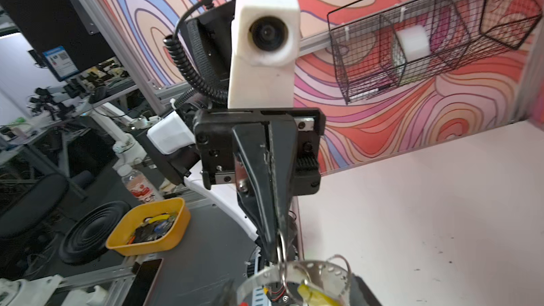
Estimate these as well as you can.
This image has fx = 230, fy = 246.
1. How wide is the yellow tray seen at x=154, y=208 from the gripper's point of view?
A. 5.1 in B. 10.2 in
B. 10.2 in
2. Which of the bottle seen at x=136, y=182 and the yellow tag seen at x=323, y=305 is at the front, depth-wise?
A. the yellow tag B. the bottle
A. the yellow tag
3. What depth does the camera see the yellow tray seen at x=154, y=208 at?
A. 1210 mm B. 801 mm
B. 801 mm
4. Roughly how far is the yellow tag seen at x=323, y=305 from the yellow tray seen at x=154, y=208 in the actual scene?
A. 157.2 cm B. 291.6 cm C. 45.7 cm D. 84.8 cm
D. 84.8 cm
